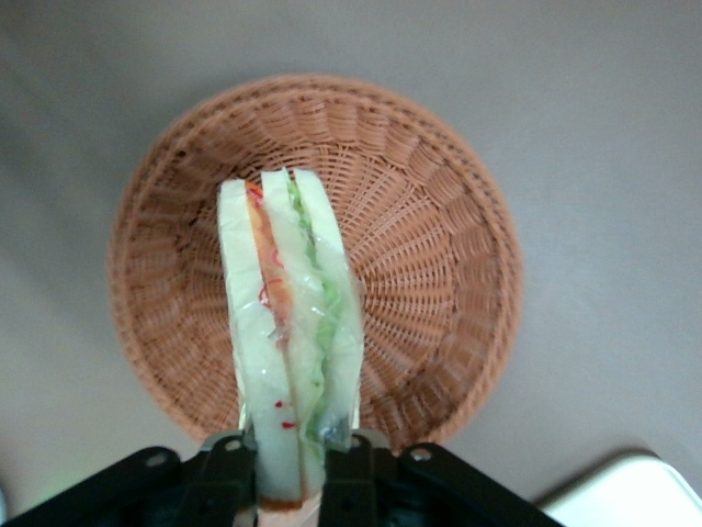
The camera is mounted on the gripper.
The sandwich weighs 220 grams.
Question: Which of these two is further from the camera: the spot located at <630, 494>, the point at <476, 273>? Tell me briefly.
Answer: The spot located at <630, 494> is further away.

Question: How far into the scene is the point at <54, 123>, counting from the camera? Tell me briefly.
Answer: The camera is 34.1 centimetres from the point at <54, 123>.

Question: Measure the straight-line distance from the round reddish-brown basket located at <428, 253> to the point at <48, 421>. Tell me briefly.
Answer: Looks like 39.2 centimetres.

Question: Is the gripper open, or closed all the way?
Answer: Open, with its jaws apart

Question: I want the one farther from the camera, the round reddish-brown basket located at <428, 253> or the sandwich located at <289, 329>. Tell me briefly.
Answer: Looks like the round reddish-brown basket.

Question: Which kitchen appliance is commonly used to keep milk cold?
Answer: A refrigerator

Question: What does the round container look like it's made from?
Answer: It looks like it's made of woven wicker or a similar material.

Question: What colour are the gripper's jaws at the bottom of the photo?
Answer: Black

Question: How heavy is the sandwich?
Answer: The sandwich weighs 220 grams.

